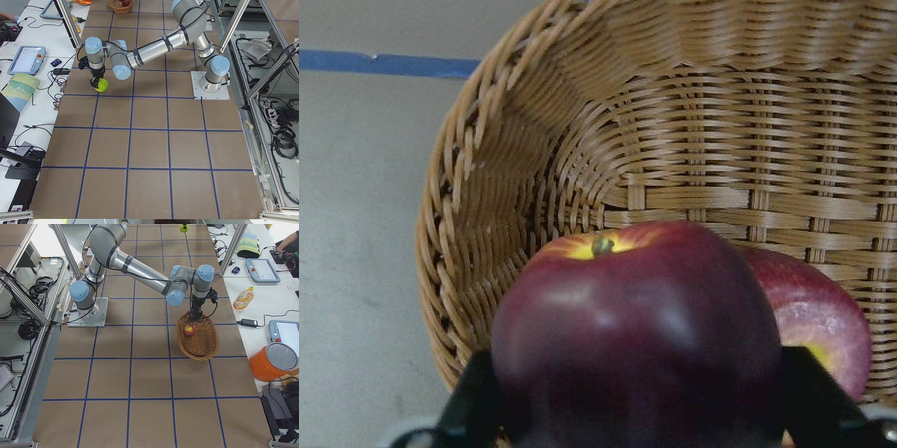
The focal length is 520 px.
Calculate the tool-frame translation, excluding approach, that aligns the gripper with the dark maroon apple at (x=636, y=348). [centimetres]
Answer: 0.3 centimeters left / 2.0 centimeters up.
